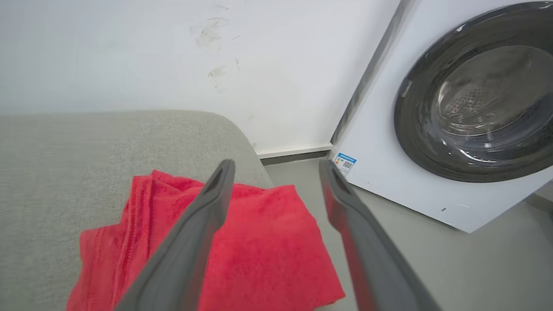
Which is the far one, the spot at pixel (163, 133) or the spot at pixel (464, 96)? the spot at pixel (464, 96)
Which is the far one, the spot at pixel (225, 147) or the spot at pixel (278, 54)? the spot at pixel (278, 54)
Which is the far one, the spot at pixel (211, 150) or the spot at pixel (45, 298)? the spot at pixel (211, 150)
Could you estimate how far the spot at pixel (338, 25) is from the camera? 60.1 centimeters
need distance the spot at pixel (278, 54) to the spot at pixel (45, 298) 60.8 centimeters
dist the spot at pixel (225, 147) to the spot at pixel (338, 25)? 50.4 centimeters
